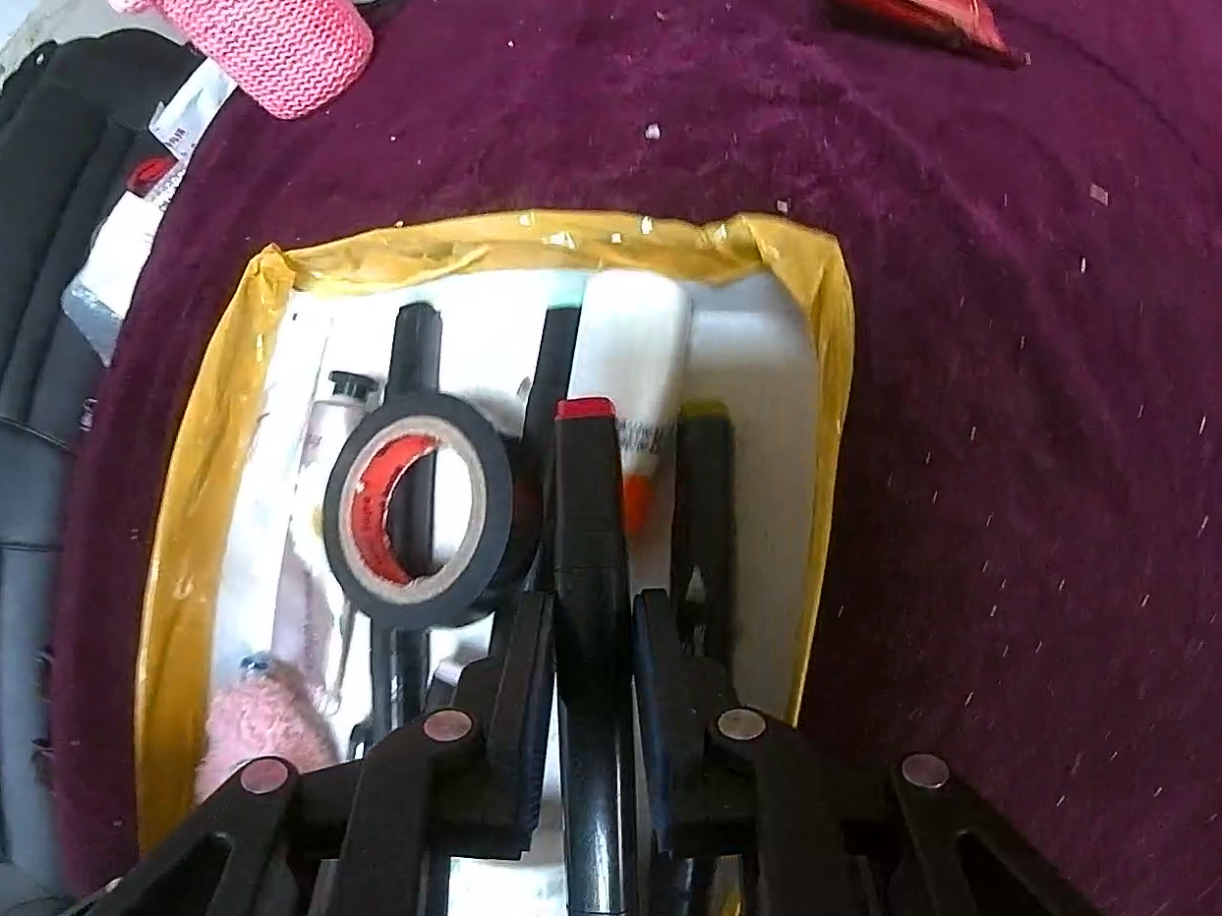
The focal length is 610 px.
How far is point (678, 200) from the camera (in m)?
0.185
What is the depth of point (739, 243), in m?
0.125
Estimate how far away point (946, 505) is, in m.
0.138
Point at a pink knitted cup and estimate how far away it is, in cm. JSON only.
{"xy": [264, 24], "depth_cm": 20.8}
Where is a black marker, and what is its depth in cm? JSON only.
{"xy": [590, 594], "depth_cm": 11.5}
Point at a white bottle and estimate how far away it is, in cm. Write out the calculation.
Location: (629, 357)
Opposite edges: (569, 392), (675, 409)
Span in pixels = √((675 - 569)² + (409 - 392)²) = 107 px
True span ≈ 2.7 cm
Distance from the camera = focal length × true span / span in pixels = 610 × 2.7 / 107 = 15.4 cm
